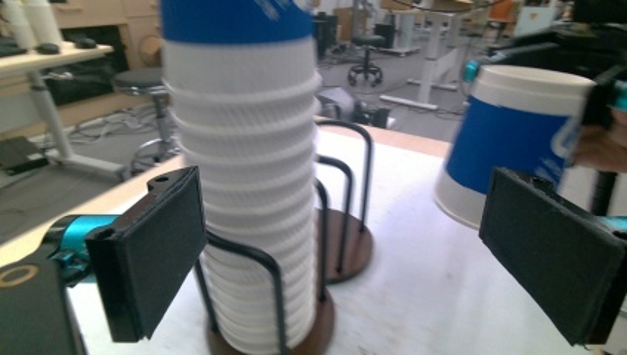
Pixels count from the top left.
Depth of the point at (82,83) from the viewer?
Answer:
Approximately 223.7 cm.
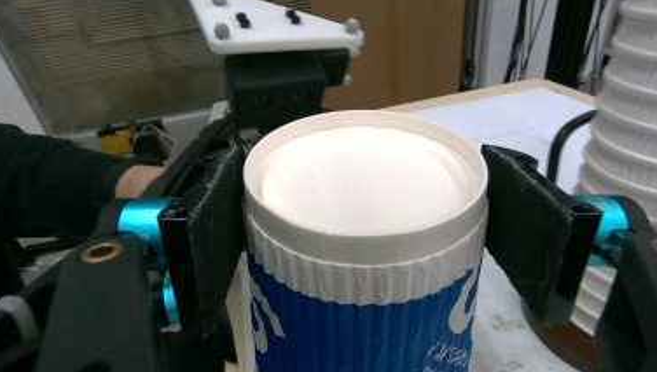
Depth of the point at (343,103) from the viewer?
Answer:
Approximately 199.2 cm.
